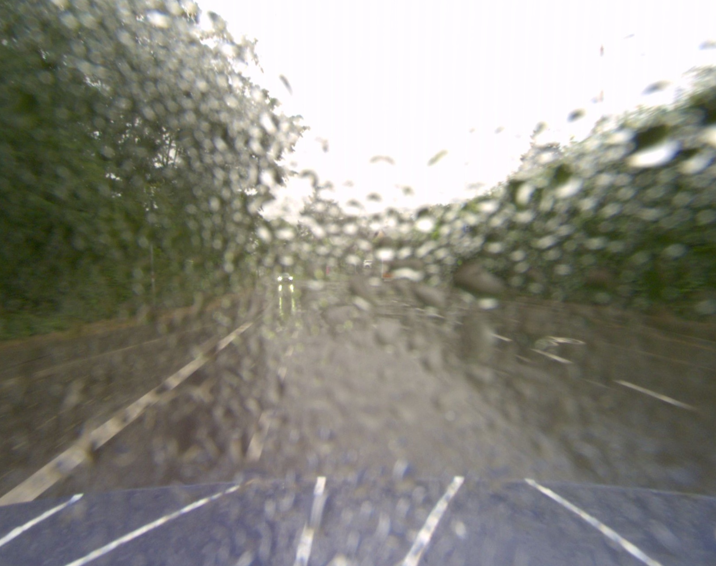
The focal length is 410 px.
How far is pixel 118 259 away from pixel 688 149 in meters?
13.8

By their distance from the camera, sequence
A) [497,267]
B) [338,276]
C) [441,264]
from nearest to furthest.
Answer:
[497,267], [441,264], [338,276]

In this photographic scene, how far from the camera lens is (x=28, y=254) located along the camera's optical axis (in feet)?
27.1

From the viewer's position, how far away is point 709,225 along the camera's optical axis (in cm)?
821

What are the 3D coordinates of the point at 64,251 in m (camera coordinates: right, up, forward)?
(-7.05, 0.75, 9.09)

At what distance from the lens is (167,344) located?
351 inches

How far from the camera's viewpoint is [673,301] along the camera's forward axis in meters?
9.51

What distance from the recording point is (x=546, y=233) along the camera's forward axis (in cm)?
1406

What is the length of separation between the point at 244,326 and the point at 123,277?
371 cm

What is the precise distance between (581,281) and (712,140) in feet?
17.7

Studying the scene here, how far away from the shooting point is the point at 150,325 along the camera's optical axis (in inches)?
437

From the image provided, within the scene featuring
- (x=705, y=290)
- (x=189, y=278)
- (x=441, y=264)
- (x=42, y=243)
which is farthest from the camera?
(x=441, y=264)

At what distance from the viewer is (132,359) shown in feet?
25.2

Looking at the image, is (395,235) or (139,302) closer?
(139,302)

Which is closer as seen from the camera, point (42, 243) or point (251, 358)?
point (251, 358)

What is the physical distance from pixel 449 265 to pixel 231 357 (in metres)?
19.0

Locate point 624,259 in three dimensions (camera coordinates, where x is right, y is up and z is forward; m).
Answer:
(6.55, 0.61, 10.77)

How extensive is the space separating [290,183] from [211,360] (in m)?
13.3

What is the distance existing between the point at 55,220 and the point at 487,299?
15.0 m

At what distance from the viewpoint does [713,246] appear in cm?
835

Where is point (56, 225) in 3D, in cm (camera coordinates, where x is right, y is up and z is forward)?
(-667, 127, 836)

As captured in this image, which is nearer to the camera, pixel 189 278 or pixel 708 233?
pixel 708 233

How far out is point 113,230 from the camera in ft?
34.5
